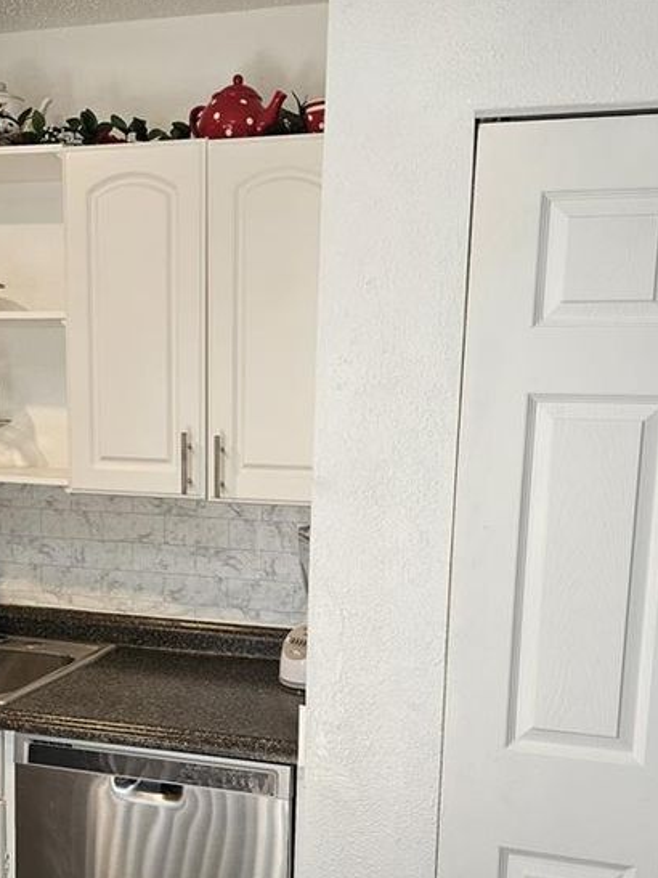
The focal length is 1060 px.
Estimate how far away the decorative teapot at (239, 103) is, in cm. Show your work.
Opposite edges: (195, 109), (284, 103)
True size: about 18.8 cm
Size in pixels = sqrt((284 - 195)^2 + (109 - 103)^2) = 89 px
Distance from the camera = focal length * true size / size in pixels = 1060 * 18.8 / 89 = 223.9 cm
